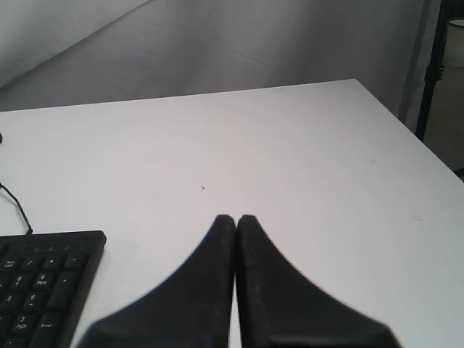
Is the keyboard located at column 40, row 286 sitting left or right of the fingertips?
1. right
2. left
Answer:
2.
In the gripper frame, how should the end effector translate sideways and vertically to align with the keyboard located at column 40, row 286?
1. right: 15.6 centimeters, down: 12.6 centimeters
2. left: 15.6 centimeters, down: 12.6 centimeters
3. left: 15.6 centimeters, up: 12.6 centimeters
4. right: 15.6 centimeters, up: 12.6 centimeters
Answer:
2.
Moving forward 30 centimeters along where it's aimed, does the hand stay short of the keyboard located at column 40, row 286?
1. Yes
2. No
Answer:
2.
